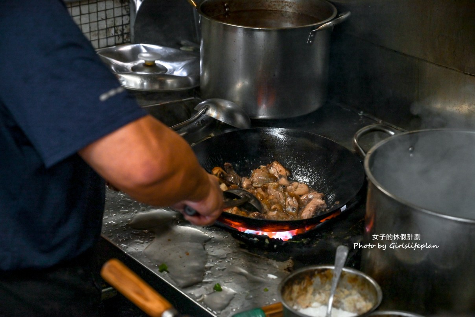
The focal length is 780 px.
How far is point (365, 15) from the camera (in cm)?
188.9
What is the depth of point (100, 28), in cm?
229.3
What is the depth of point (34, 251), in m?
1.26
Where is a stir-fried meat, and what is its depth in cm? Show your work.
Position in the image: (274, 192)
Edge pixels: (212, 172), (325, 209)
Size in pixels = √((325 − 212)² + (209 − 172)²) = 119 px
True size ≈ 25.1 cm
Distance from the camera = focal length × true size / size in pixels = 780 × 25.1 / 119 = 164.5 cm
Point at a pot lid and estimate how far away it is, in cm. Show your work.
Position in the image: (152, 67)
Edge pixels: (101, 59), (199, 74)
Size in pixels = √((199 − 101)² + (74 − 59)²) = 99 px
True size ≈ 27.3 cm
Distance from the camera = focal length × true size / size in pixels = 780 × 27.3 / 99 = 215.1 cm
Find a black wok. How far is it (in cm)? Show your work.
Position in the image: (295, 157)
Edge pixels: (194, 150), (362, 182)
Size in pixels = √((362 − 194)² + (182 − 150)²) = 171 px
True size ≈ 38.1 cm
Distance from the camera = focal length × true size / size in pixels = 780 × 38.1 / 171 = 173.8 cm
